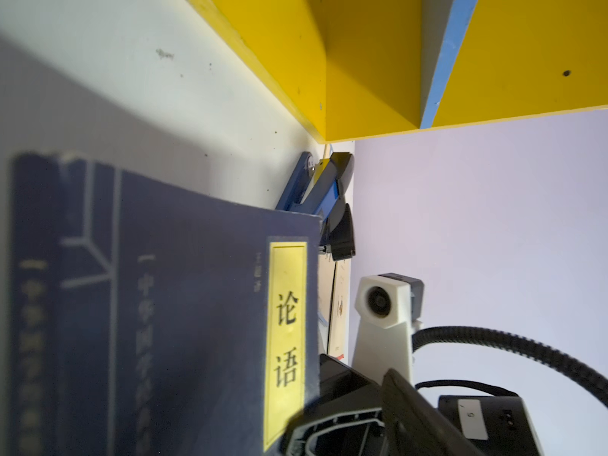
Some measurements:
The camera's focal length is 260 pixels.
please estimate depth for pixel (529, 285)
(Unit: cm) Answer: Maybe 65.3 centimetres.
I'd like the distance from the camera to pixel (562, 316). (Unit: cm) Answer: The depth is 63.3 centimetres.
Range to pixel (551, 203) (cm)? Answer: Estimated at 64.4 centimetres.
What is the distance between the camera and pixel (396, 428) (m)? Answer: I'd estimate 0.086 metres.
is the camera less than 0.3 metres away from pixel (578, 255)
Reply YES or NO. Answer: NO
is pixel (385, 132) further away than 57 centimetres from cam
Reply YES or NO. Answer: NO
